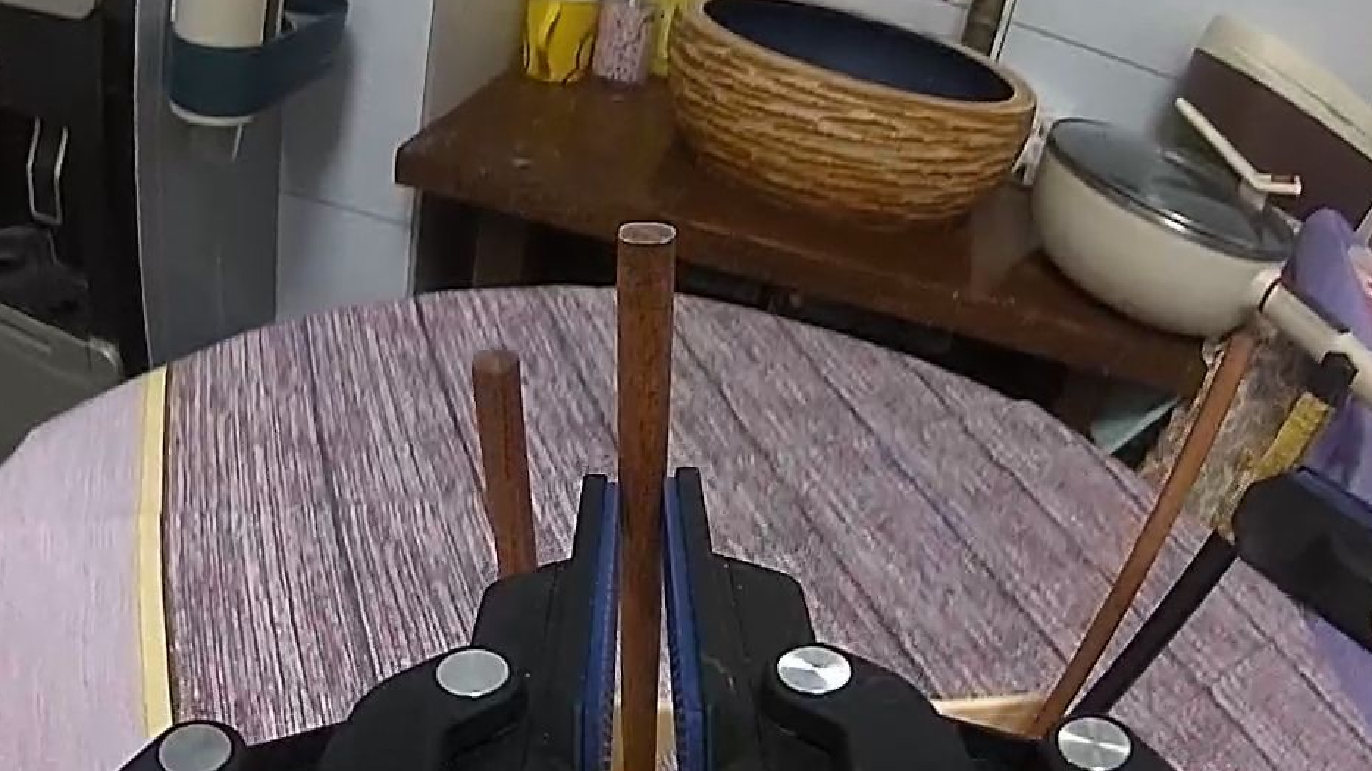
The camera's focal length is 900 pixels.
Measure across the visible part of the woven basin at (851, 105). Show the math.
Actual size ≈ 35.0 cm
Edge pixels: (666, 57), (1013, 172)
Size in pixels = √((1013 - 666)² + (172 - 57)²) = 366 px
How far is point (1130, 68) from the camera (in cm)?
105.3
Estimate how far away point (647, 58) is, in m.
1.061
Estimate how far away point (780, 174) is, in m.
0.801
